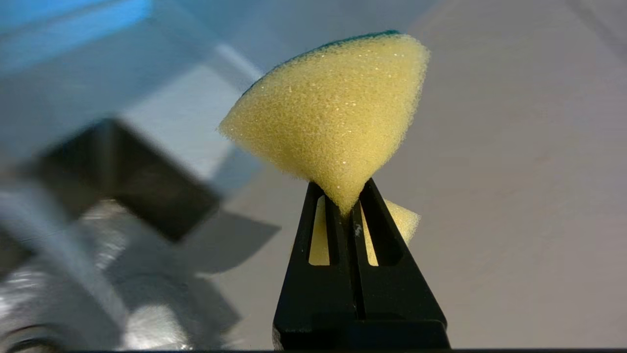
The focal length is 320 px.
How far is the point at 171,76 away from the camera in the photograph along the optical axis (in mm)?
408

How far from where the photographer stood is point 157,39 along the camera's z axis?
16.27 inches

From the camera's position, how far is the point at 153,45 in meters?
0.41

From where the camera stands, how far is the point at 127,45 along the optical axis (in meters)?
0.40

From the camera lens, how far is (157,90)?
1.287ft
